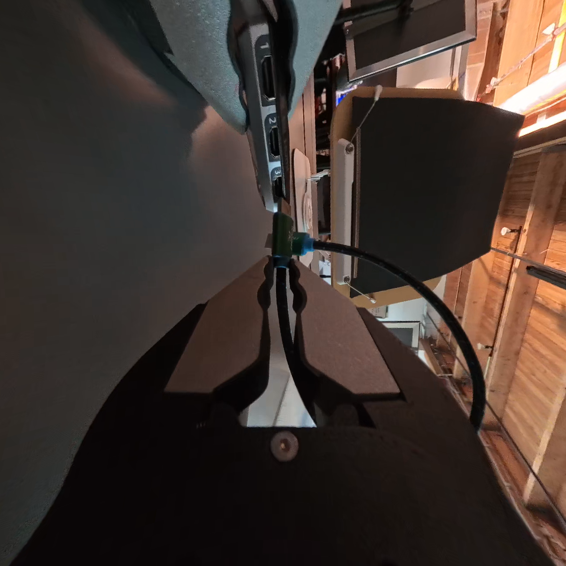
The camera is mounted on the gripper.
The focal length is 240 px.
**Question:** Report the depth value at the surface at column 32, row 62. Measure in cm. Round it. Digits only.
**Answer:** 8

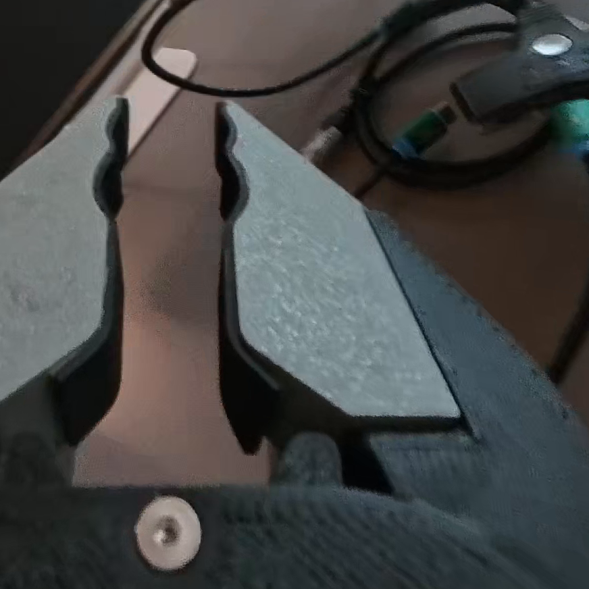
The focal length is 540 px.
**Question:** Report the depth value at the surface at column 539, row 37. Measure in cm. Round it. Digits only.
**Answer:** 30

